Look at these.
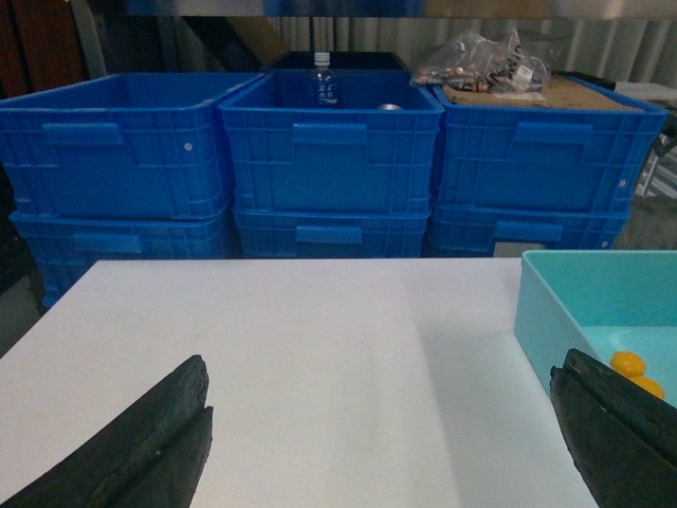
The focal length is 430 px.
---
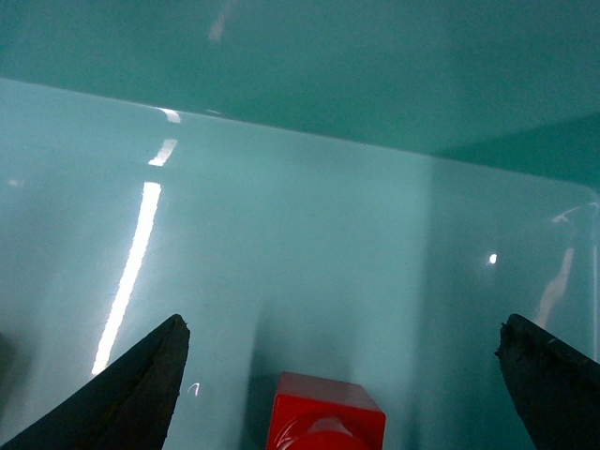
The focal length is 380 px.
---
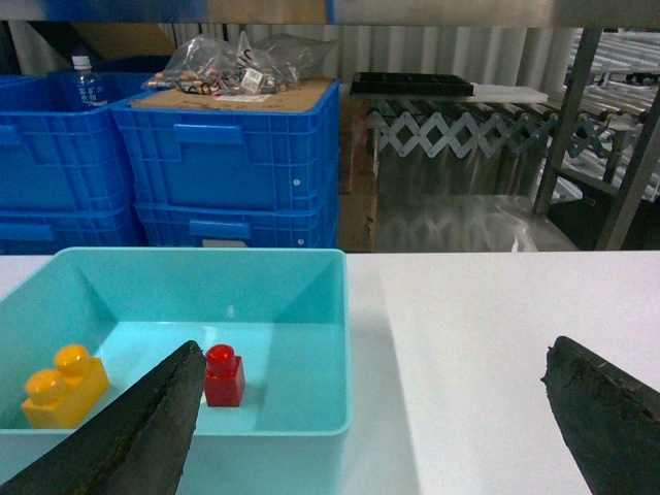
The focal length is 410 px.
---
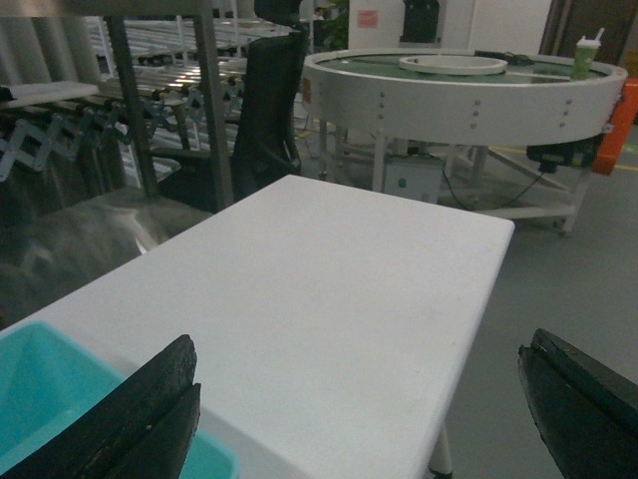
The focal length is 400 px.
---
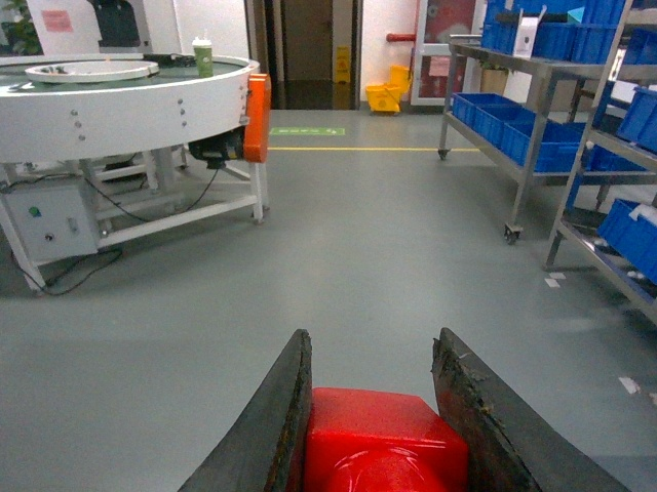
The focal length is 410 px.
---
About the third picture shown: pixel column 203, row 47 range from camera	780 mm
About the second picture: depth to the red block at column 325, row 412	100 mm
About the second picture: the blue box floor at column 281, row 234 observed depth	146 mm
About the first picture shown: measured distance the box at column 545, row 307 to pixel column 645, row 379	95 mm
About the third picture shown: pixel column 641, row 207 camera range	1141 mm
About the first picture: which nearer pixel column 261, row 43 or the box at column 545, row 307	the box at column 545, row 307
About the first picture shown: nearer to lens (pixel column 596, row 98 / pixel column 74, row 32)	pixel column 596, row 98
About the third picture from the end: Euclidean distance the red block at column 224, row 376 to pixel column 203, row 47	668 mm
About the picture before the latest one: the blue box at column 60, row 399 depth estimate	360 mm
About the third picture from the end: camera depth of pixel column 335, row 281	464 mm
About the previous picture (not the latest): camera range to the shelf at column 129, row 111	1307 mm
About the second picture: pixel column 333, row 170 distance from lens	151 mm
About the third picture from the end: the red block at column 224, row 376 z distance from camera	370 mm
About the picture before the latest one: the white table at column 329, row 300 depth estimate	525 mm
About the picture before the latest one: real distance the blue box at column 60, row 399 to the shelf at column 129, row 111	1186 mm
